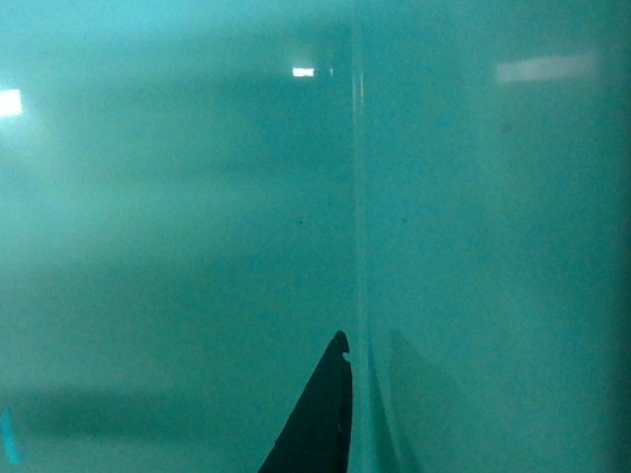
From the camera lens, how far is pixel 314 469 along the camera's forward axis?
72 millimetres

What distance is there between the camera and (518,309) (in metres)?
0.058

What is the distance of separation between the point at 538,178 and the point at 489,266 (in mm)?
13

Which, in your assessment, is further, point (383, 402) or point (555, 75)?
point (383, 402)

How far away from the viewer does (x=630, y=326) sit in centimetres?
6.4

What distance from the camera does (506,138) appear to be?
2.42 inches

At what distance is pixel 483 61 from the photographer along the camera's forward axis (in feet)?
0.208

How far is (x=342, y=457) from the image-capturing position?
0.077 metres

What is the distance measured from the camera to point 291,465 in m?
0.072

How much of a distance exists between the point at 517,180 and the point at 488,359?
2.1cm

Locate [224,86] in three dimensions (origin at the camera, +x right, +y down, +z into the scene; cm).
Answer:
(-2.2, -3.6, 12.5)

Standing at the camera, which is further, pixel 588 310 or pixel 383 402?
pixel 383 402

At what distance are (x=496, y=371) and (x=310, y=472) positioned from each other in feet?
0.096

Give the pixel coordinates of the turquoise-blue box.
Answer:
(117, 242)

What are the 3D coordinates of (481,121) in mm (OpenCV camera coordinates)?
(20, -14, 64)

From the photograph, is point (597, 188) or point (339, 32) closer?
point (597, 188)

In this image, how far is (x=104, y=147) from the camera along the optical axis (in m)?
0.130

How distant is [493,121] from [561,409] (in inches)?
1.28
